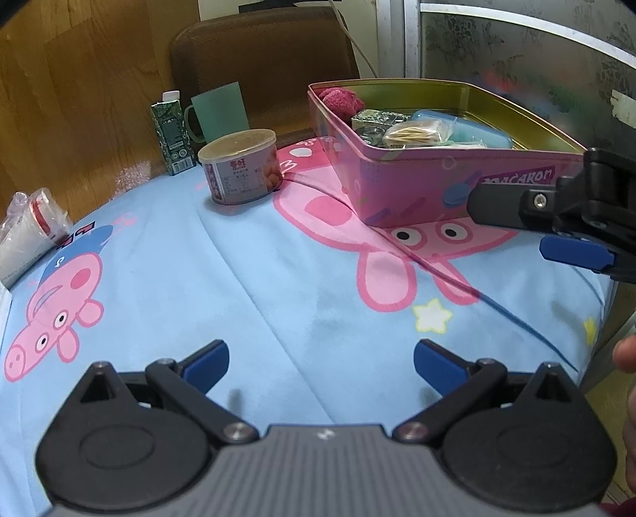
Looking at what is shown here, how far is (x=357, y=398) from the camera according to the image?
5.88 inches

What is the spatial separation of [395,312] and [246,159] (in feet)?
0.645

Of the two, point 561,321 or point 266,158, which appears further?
point 266,158

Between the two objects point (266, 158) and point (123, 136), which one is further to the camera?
point (123, 136)

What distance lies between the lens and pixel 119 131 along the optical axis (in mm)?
365

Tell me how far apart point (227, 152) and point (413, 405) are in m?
0.271

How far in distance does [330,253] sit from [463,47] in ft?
1.952

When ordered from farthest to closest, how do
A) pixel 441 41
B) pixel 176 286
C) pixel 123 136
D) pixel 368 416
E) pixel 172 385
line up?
1. pixel 441 41
2. pixel 123 136
3. pixel 176 286
4. pixel 368 416
5. pixel 172 385

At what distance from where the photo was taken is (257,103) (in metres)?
0.462

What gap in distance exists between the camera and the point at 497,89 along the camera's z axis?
450mm

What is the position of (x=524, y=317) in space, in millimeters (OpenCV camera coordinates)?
(141, 31, 174)

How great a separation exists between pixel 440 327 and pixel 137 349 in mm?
208

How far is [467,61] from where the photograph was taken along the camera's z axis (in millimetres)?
461

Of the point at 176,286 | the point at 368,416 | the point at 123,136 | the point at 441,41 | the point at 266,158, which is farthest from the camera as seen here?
the point at 441,41

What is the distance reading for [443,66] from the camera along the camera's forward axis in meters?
0.514

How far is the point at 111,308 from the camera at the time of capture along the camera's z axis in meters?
0.204

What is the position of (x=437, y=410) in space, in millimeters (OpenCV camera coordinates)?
(28, 35, 65)

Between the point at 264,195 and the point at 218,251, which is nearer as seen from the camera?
the point at 218,251

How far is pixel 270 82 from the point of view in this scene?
451 mm

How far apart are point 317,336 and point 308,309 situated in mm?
21

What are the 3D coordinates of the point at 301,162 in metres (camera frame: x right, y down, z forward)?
(-0.030, -0.135, 0.343)

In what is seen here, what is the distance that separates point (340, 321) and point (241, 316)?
6.7cm

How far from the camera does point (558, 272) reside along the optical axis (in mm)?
200
